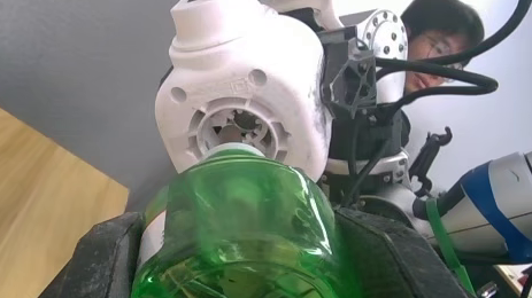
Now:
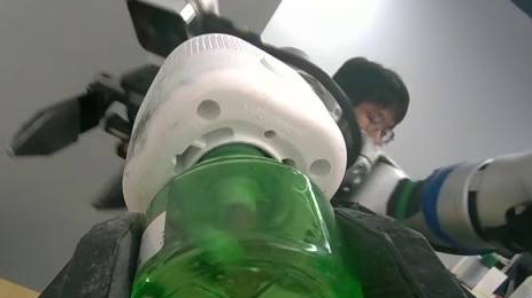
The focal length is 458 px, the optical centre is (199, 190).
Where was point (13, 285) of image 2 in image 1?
[76, 159]
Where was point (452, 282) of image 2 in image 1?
on the gripper
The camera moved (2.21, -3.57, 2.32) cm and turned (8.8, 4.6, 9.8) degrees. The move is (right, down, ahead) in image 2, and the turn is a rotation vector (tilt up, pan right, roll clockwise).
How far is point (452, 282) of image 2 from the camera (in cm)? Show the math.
Same point in image 1: it moves with the camera, so can't triangulate
Depth ≈ 6.6 cm
